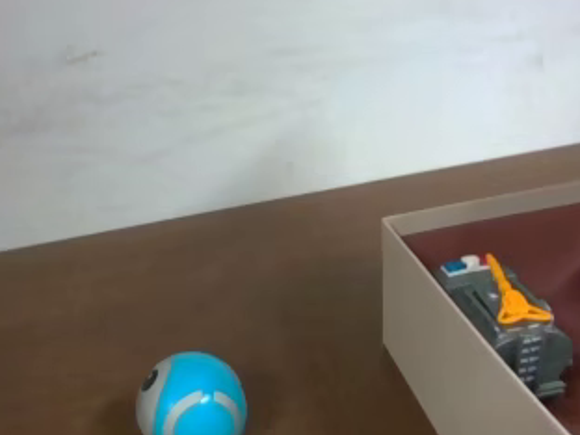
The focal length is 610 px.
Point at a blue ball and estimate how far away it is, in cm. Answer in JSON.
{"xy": [190, 393], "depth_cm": 30.3}
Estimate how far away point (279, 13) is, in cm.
55.0
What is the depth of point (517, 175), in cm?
61.5
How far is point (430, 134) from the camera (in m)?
0.633
